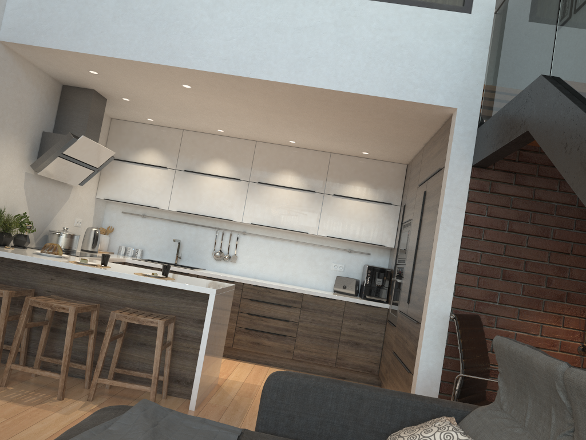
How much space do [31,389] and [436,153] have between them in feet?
11.2

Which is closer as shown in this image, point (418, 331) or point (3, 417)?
point (3, 417)

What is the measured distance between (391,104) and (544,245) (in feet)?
4.80

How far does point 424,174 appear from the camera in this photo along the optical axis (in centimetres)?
447

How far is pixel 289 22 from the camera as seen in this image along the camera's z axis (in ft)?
12.2

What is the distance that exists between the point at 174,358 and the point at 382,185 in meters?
3.01

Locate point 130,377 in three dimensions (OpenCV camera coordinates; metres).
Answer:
(-1.21, 1.18, 3.79)

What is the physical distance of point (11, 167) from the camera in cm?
424

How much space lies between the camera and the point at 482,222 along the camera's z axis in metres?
3.53

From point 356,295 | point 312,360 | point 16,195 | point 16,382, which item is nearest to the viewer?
point 16,382

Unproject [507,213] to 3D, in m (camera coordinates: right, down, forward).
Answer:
(1.49, -0.04, 3.52)

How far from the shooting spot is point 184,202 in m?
5.78

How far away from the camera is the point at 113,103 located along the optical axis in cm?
521

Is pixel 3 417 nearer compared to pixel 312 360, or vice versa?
pixel 3 417

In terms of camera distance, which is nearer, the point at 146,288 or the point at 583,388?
the point at 583,388

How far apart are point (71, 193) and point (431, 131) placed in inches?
144

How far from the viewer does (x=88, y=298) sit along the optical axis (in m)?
3.86

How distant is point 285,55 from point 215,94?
83 centimetres

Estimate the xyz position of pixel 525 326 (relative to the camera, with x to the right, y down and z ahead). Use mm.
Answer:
(1578, 722, 3451)

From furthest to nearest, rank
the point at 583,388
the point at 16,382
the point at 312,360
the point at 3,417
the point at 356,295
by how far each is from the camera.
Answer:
the point at 356,295 → the point at 312,360 → the point at 16,382 → the point at 3,417 → the point at 583,388

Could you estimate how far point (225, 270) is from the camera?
601 cm

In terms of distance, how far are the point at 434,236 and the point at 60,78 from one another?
3.55m

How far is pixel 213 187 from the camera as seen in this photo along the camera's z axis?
577 cm
